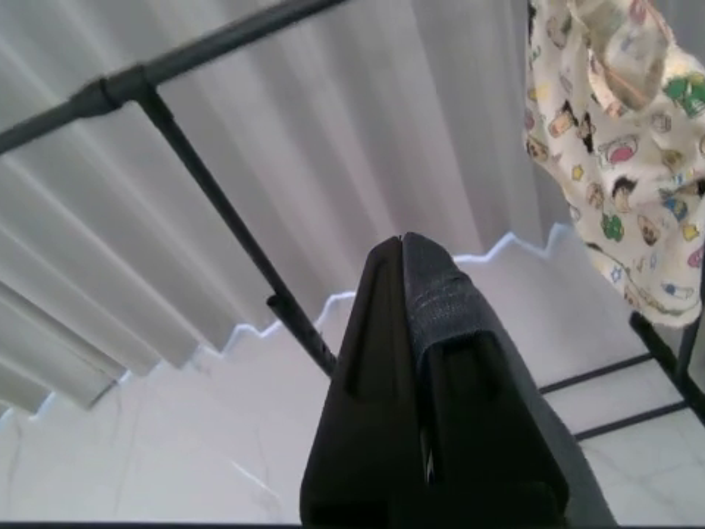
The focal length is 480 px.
Depth estimate for point (71, 413), please. (in feet)

About 6.0 feet

between point (5, 445) and point (147, 291) which is further from camera

Point (5, 445)

Range to point (448, 228), in feet?

About 5.1 feet

Which is the more faraway one, point (33, 99) or point (169, 459)?

Point (169, 459)

Checking: how far is point (209, 447) from my camera right now, in feet?

About 5.0 feet

how far point (209, 447) from point (5, 445)
(in feet)

About 3.1 feet

Please compute the straight-line distance between point (169, 459) and point (147, 291). (in feet)

About 1.8 feet

